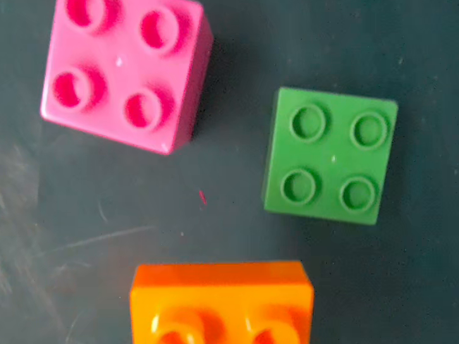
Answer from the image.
With zero at the image's left edge, would a horizontal ruler reading at the green brick seen at (332, 137) exceed one at the tall pink block seen at (129, 50)? Yes.
From the middle of the image, which direction, right or left, should a sideways sweep go so that it reaches the border having never met the green brick seen at (332, 137)? Left.
If motion from the tall pink block seen at (129, 50)'s position to the orange brick seen at (222, 321)'s position continued one more equal step, would it end up to the right or left of the orange brick seen at (222, 321)? Right.
